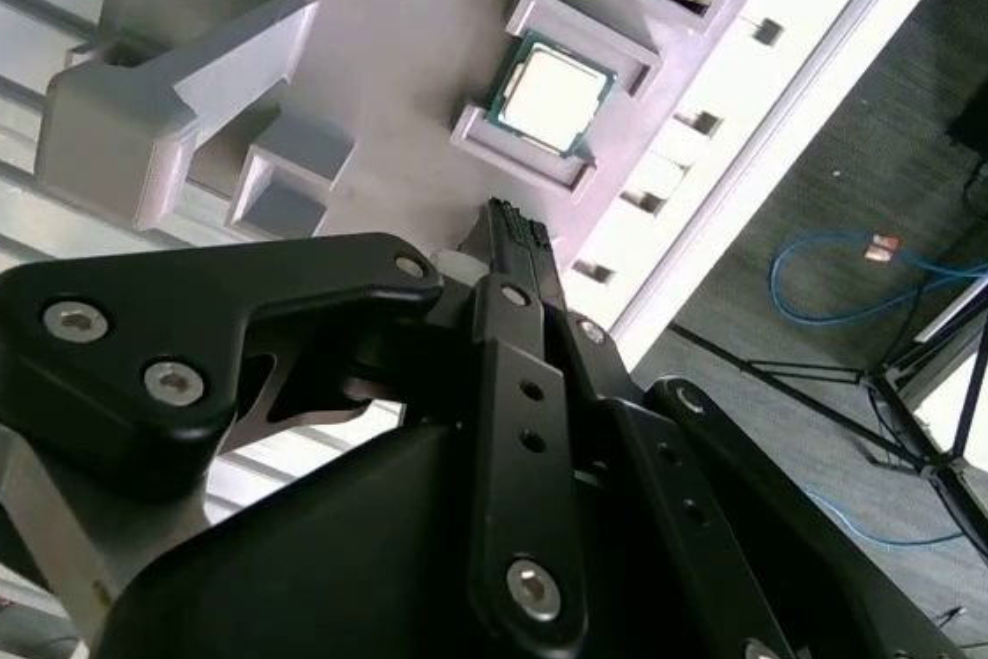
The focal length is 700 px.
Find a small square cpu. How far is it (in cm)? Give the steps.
Location: (552, 94)
Opposite edges: (504, 74), (593, 118)
Span in pixels = sqrt((593 - 504)^2 + (118 - 74)^2) = 99 px
Actual span ≈ 3.7 cm
Depth = focal length * actual span / span in pixels = 700 * 3.7 / 99 = 26.2 cm
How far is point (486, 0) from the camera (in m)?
0.258
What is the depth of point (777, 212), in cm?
119.7
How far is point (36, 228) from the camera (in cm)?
33.1
